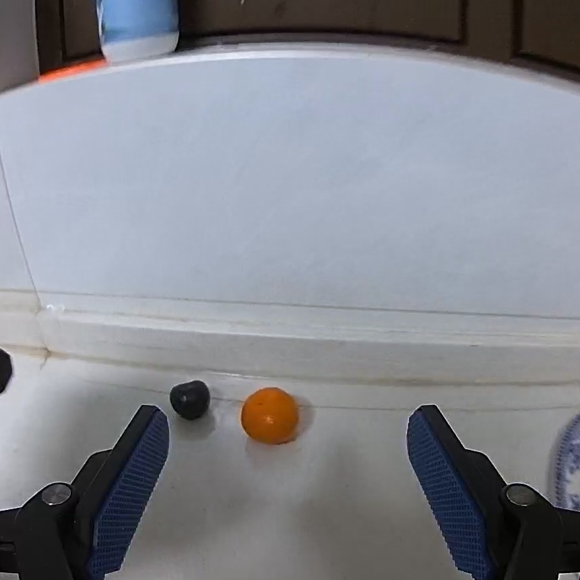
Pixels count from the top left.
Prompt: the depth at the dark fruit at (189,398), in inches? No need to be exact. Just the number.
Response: 11

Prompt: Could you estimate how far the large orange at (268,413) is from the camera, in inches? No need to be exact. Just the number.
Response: 10

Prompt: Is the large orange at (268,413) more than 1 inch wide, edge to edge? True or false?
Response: True

